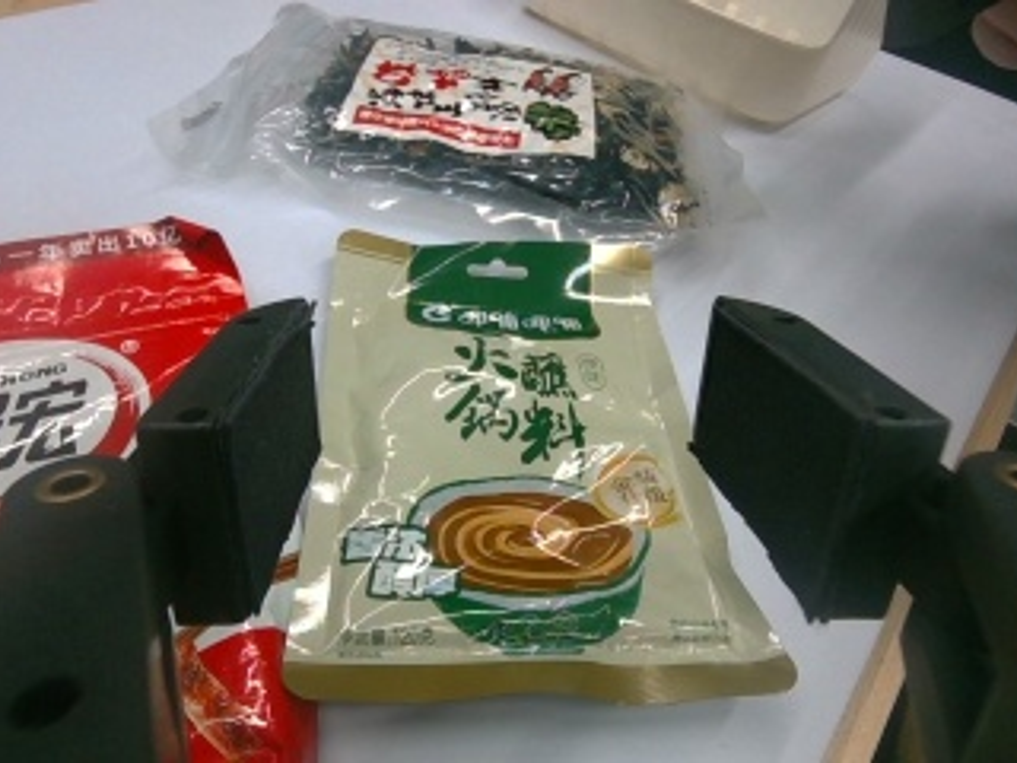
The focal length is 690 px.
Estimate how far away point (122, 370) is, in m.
0.214
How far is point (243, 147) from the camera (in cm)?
31.3
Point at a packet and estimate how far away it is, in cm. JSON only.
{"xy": [405, 116], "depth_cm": 32.7}
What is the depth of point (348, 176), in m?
0.307
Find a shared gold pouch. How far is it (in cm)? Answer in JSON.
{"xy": [516, 570], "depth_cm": 19.0}
